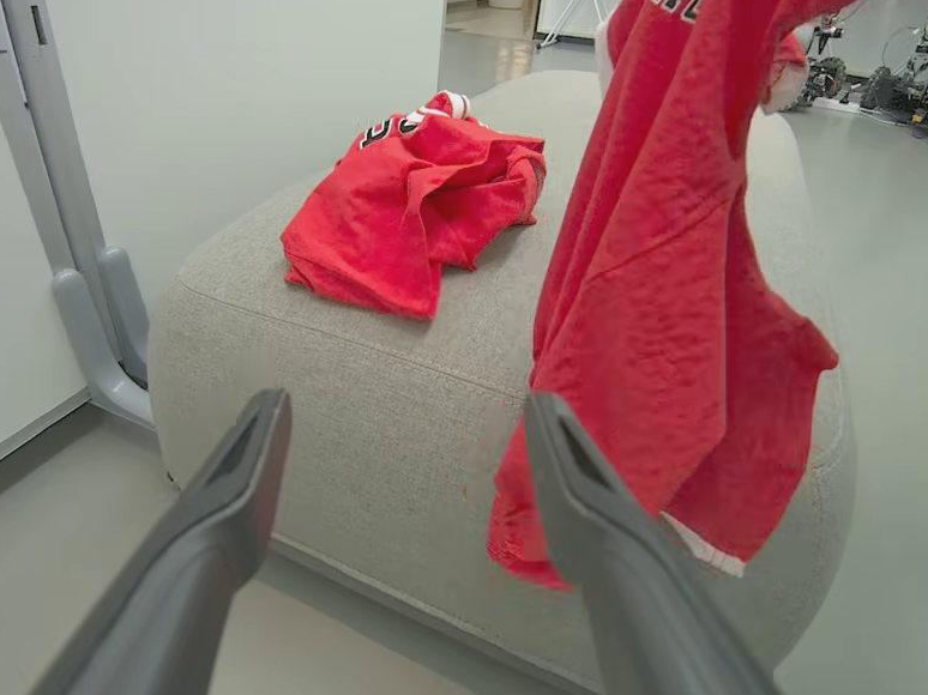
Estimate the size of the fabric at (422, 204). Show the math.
Physical size ≈ 17.7 cm
Edge pixels: (336, 298), (490, 131)
Size in the image = √((490 − 336)² + (298 − 131)²) = 227 px
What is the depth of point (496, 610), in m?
0.44
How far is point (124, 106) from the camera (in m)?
0.68
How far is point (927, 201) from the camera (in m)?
1.73
